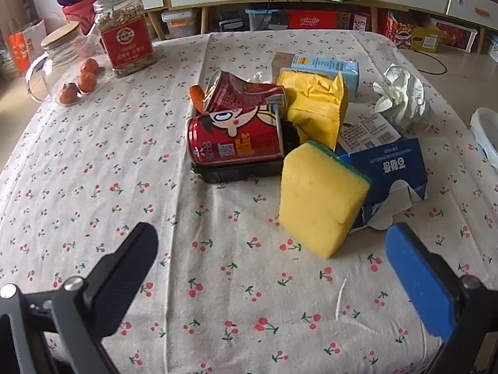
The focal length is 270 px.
Query: What's the camera depth reading for the sponge in centimetres?
Result: Roughly 17 centimetres.
Query: Teleop here, how wide is the sponge so I can set the jaws in centimetres?
Result: About 6 centimetres across.
Query: How far is the sponge at pixel x=322, y=193 away from the cherry-print cloth at pixel x=237, y=312 in centimetres?
Result: About 12 centimetres.
